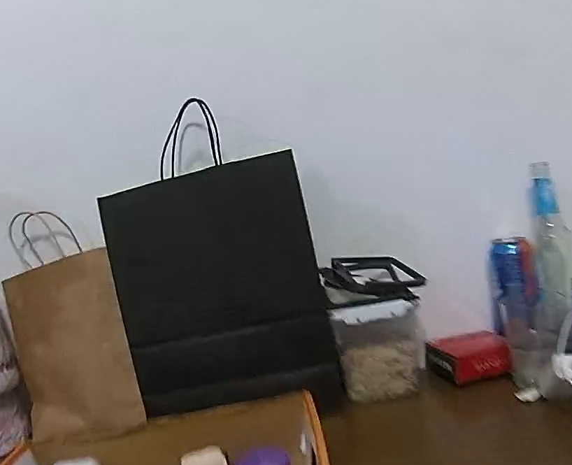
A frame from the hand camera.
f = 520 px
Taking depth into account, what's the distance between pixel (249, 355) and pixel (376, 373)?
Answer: The distance is about 6.3 inches.
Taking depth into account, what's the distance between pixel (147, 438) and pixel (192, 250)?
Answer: The distance is about 9.0 inches.
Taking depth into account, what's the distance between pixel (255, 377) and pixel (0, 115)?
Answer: The distance is about 22.2 inches.
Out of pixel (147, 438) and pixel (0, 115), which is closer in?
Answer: It looks like pixel (147, 438) is nearer.
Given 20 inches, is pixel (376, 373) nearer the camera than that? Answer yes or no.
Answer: no
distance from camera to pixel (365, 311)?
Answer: That's 24.0 inches.
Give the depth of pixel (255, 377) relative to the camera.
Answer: The camera is 24.4 inches from pixel (255, 377).
